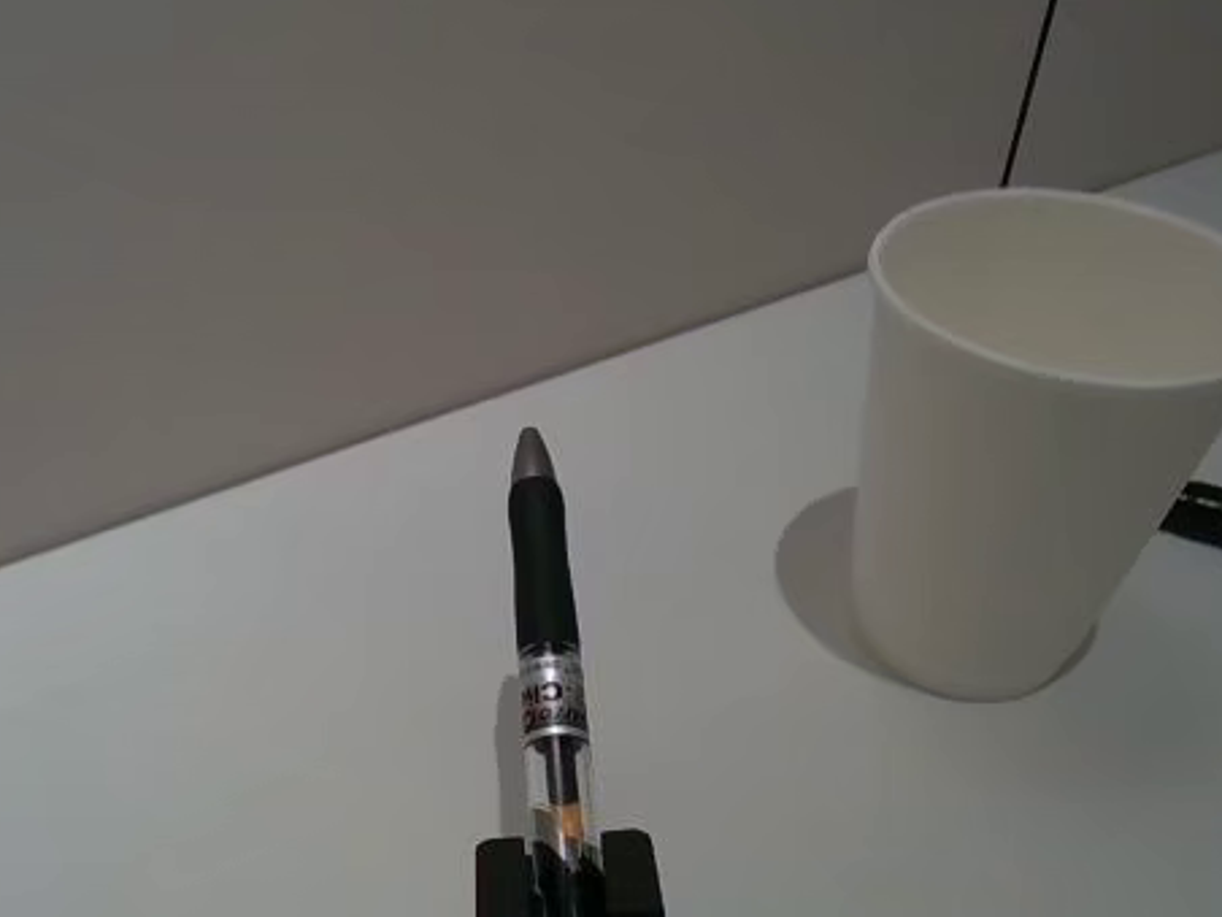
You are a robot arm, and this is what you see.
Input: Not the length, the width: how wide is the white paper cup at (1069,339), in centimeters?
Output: 7.8 cm
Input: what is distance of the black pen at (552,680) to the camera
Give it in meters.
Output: 0.183 m
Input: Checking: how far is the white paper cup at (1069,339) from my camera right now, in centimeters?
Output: 27.4 cm
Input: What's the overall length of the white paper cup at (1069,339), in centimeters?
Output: 12.3 cm
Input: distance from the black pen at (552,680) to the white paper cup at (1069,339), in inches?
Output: 7.1 in
